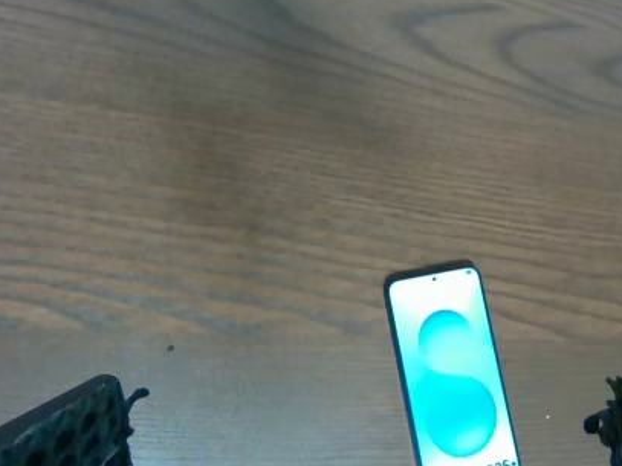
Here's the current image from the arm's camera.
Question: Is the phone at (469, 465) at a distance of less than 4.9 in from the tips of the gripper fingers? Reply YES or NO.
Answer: NO

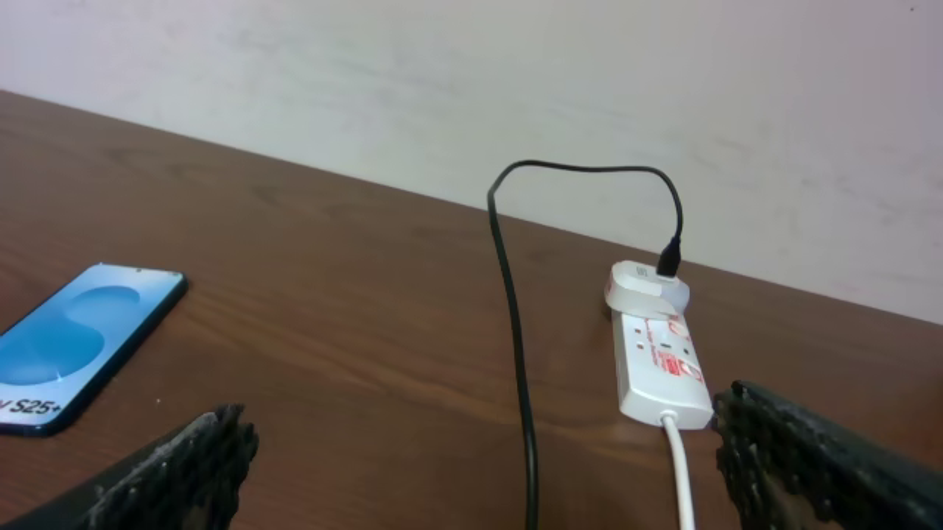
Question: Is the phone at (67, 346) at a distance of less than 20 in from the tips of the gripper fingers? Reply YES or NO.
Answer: YES

